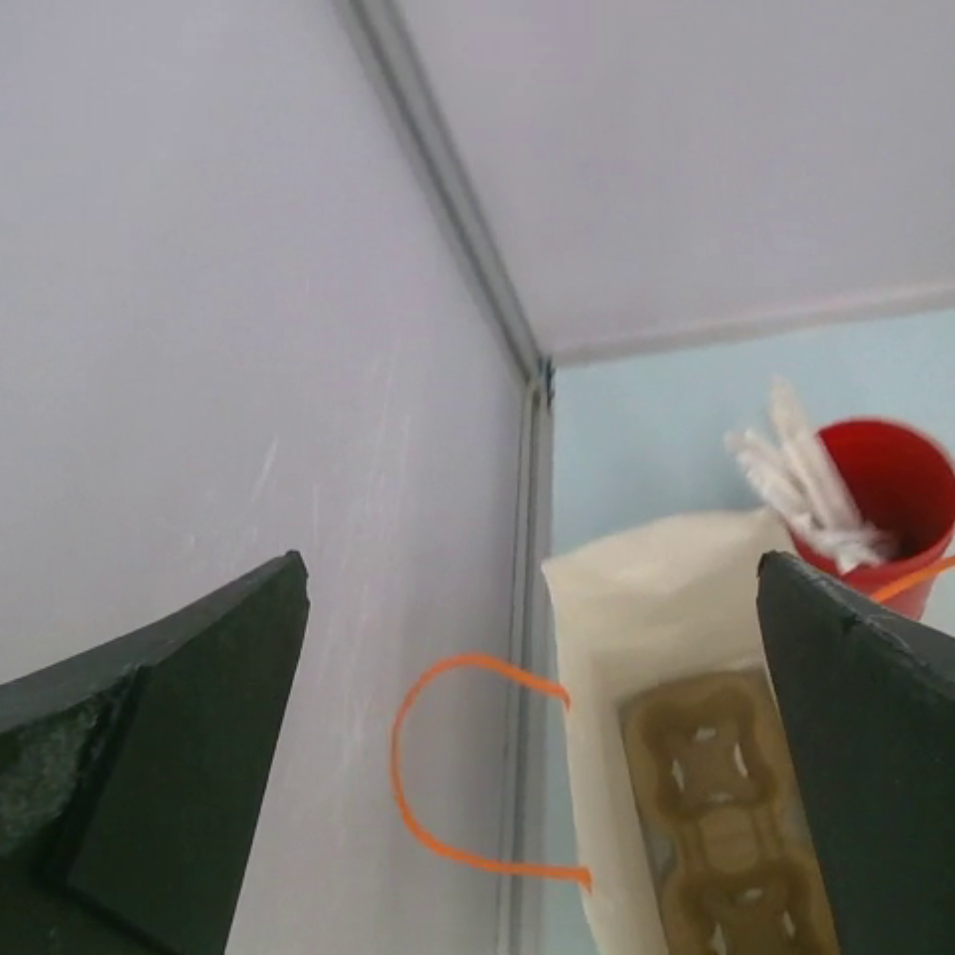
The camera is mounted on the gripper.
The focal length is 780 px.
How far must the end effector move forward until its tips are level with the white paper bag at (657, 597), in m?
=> 0.133 meters.
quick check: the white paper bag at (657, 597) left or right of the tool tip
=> Right.
